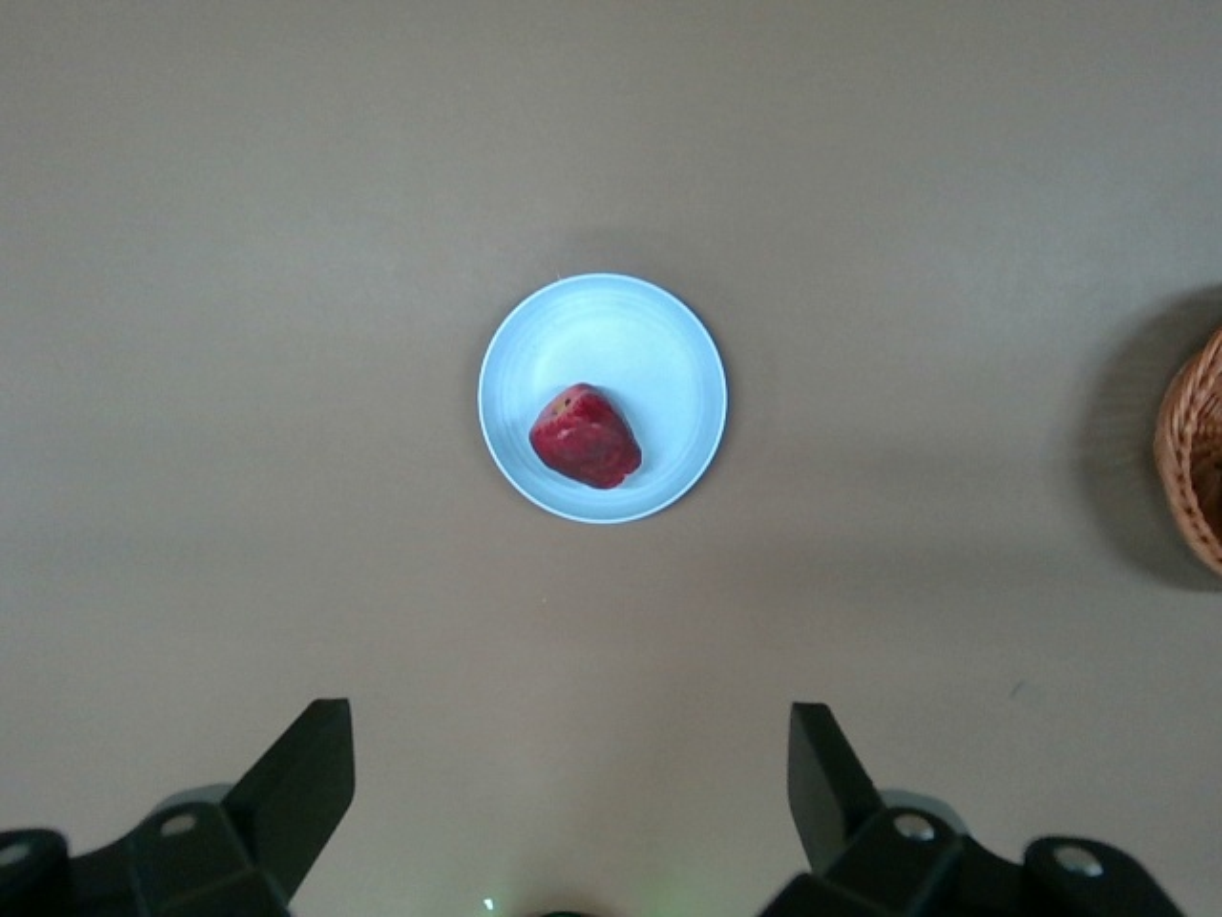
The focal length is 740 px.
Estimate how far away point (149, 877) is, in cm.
9.4
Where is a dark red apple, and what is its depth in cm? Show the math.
Position in the image: (583, 440)
Edges: (550, 402), (621, 482)
Apparent span = √((621 − 550)² + (482 − 402)²) = 107 px
Real span ≈ 8.3 cm
Depth = focal length × real span / apparent span = 740 × 8.3 / 107 = 57.4 cm
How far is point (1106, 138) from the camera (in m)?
0.557
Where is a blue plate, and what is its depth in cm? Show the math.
Position in the image: (613, 333)
Edges: (478, 398), (726, 398)
Apparent span = 726 − 478 = 248 px
Real span ≈ 19.9 cm
Depth = focal length × real span / apparent span = 740 × 19.9 / 248 = 59.4 cm
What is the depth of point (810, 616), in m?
0.633
